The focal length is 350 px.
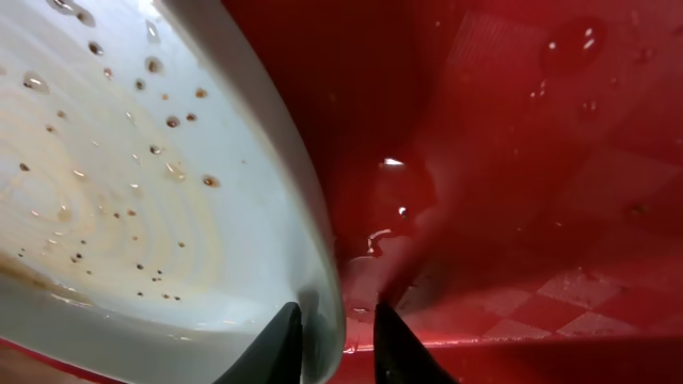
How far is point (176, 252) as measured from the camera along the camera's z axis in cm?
10.8

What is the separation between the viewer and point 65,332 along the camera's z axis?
0.15 m

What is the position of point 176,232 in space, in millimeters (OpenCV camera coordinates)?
(-47, 12, 101)

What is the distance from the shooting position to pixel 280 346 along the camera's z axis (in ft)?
0.22

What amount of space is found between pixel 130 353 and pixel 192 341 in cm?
3.0

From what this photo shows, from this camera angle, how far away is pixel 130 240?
0.11 meters

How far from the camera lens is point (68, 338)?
14.8cm

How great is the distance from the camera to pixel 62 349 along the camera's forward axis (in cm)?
14.7

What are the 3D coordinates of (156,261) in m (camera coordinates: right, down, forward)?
(-0.061, 0.024, 0.115)

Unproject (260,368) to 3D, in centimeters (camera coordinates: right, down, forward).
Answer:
(-1.3, 3.1, 6.0)

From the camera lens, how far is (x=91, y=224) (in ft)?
0.36

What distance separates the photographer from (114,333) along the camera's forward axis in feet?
0.48

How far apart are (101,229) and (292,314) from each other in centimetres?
7.3

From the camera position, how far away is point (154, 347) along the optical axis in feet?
0.47

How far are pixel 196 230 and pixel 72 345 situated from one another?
10.6 cm
